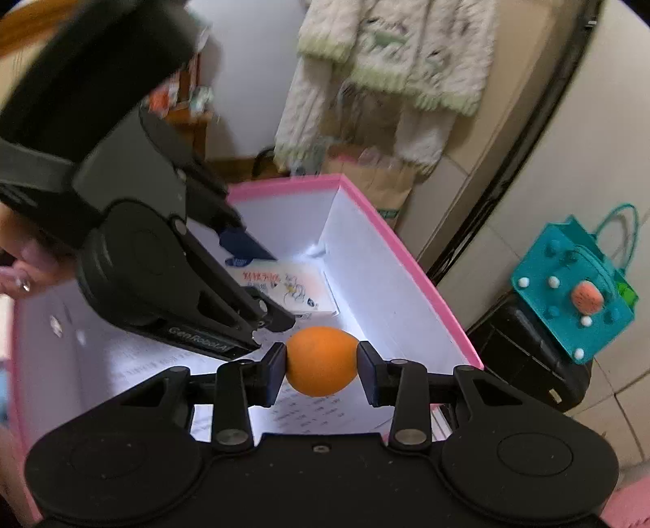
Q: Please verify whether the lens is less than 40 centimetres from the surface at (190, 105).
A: Nope
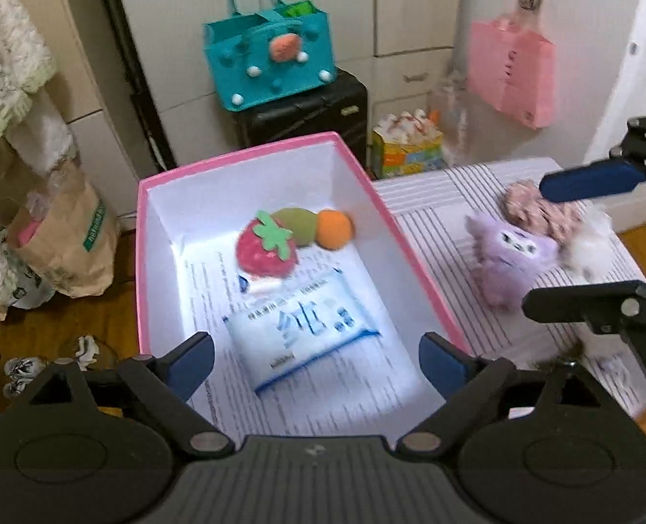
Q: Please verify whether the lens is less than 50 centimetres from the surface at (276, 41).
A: Nope
